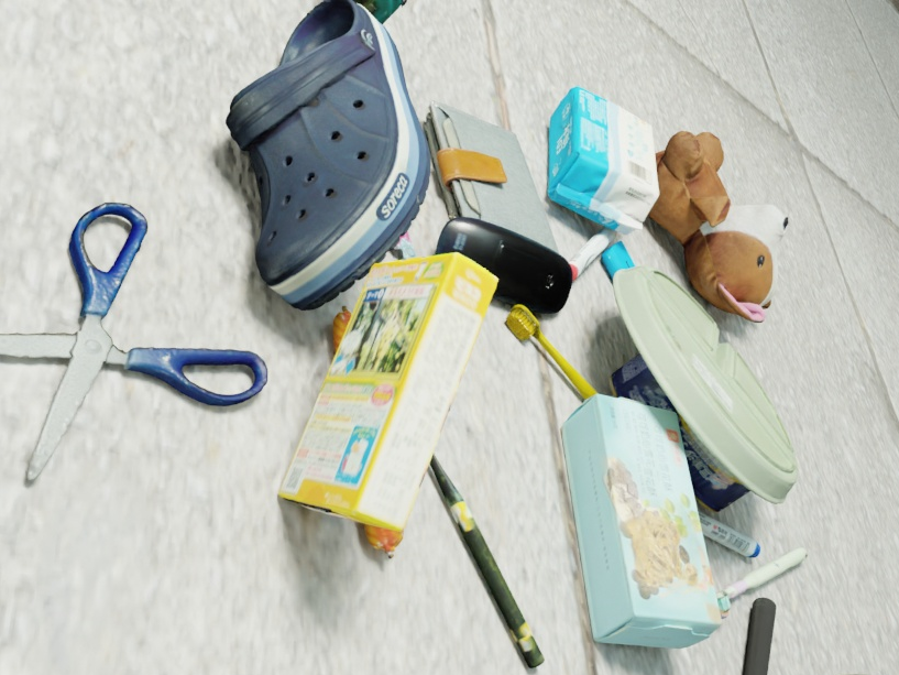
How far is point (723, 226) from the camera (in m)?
0.953
